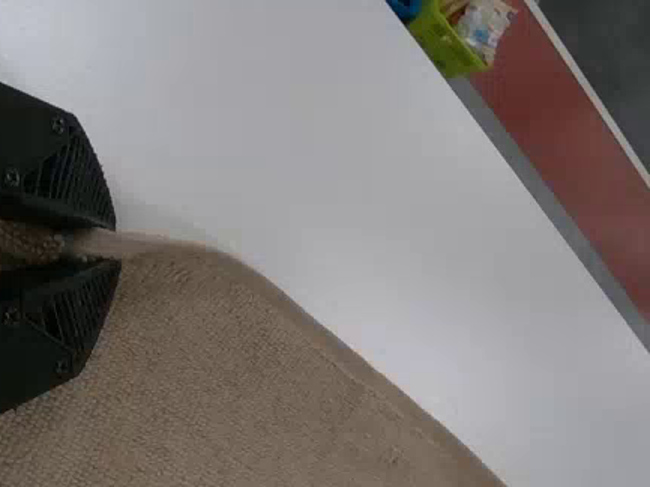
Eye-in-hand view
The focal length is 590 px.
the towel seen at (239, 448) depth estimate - 217 mm.
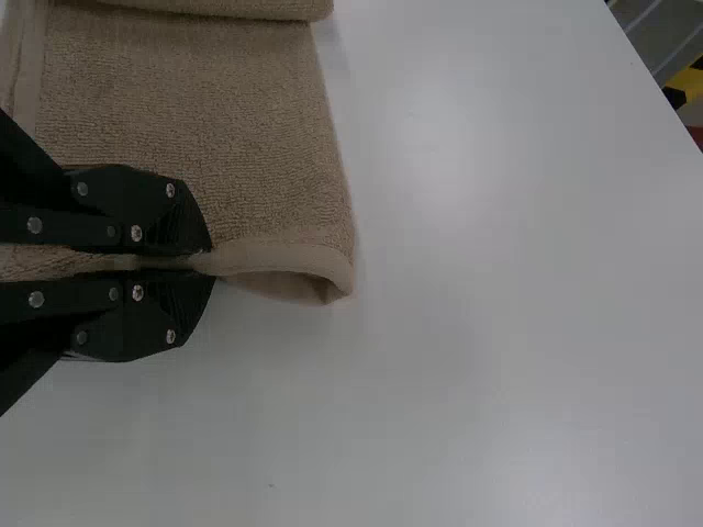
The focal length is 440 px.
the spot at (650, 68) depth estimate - 1940 mm.
